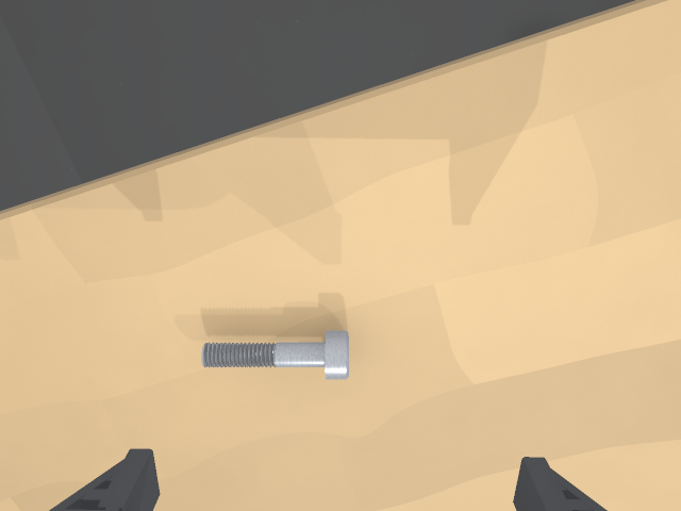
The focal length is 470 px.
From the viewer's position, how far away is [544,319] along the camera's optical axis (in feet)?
0.63

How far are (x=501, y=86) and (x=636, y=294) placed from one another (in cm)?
10.0

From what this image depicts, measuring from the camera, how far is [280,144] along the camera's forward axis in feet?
0.55

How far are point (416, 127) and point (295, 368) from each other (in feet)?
0.36

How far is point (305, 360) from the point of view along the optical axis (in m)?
0.18

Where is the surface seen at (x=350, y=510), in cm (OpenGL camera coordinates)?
(0.5, -12.4, -22.9)

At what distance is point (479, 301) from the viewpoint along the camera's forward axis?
0.19 m

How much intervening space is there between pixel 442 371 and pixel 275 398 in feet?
0.24

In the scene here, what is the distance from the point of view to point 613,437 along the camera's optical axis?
213mm

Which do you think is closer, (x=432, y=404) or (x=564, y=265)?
(x=564, y=265)

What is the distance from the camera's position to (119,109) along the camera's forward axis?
0.79 metres

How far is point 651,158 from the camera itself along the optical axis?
6.62 inches

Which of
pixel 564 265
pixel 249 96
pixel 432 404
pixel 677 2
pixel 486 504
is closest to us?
pixel 677 2

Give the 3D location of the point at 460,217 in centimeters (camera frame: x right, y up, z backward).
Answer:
(4.5, 1.4, -17.6)

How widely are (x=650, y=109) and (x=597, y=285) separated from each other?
2.64 inches

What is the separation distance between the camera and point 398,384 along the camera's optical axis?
0.20 meters

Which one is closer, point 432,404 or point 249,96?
point 432,404
